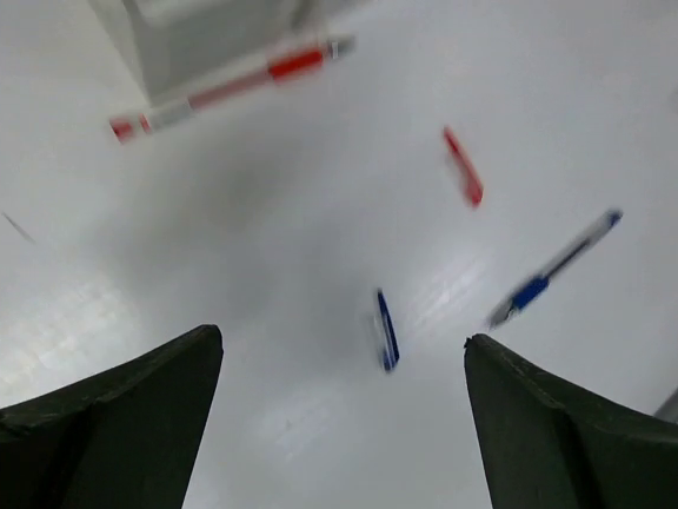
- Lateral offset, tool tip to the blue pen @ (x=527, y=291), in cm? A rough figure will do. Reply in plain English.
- That's 12 cm right.
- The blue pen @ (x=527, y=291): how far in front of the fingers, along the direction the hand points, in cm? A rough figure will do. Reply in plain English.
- Estimated 12 cm.
